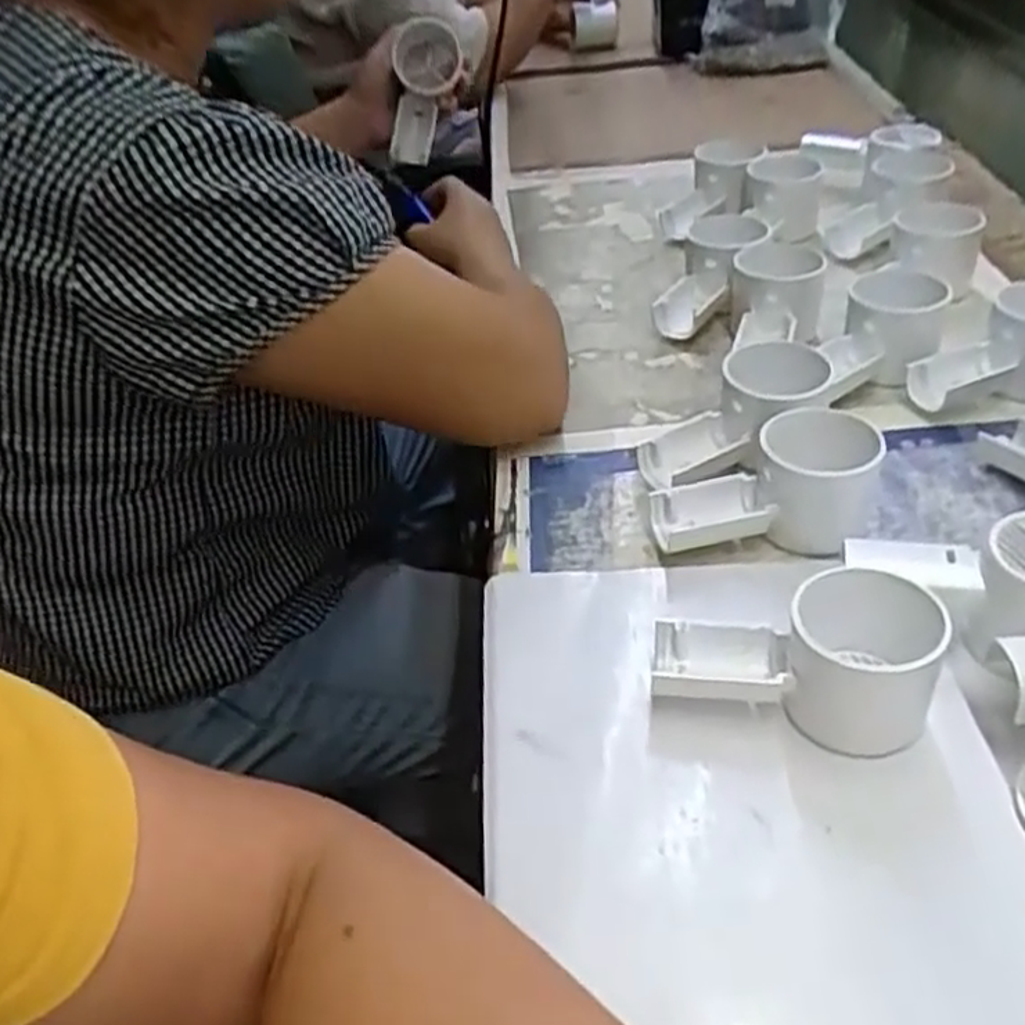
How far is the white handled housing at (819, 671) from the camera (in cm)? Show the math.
Edges: (656, 620), (931, 701)
Physical span ≈ 11.8 cm
Span in the image = √((931 - 656)² + (701 - 620)²) = 287 px
Focal length ≈ 970 px
Depth = focal length · physical span / span in the image = 970 · 11.8 / 287 = 39.9 cm
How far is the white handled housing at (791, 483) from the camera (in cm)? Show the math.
Edges: (647, 497), (875, 500)
Physical span ≈ 11.6 cm
Span in the image = √((875 - 647)² + (500 - 497)²) = 228 px
Depth = focal length · physical span / span in the image = 970 · 11.6 / 228 = 49.4 cm
